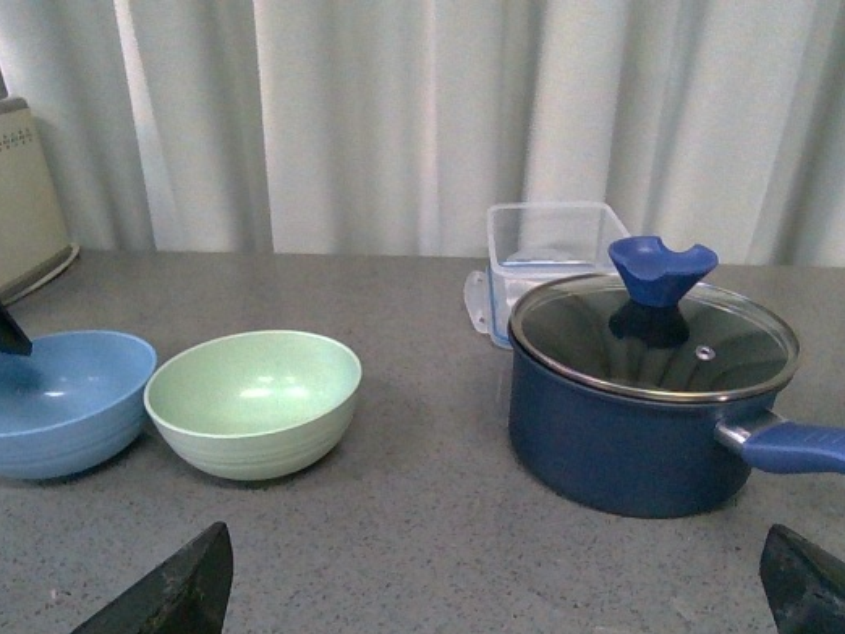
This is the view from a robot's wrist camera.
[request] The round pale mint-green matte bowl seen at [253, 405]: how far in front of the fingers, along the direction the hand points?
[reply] Looks like 32.1 centimeters.
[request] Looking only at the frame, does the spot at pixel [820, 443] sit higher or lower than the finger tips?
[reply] In the frame, the spot at pixel [820, 443] appears higher than the finger tips.
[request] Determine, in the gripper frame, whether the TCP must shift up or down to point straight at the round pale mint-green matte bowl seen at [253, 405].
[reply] You'd move down.
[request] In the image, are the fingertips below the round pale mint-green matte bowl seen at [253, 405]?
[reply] Yes.
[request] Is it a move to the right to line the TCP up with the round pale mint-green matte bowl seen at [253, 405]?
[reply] no
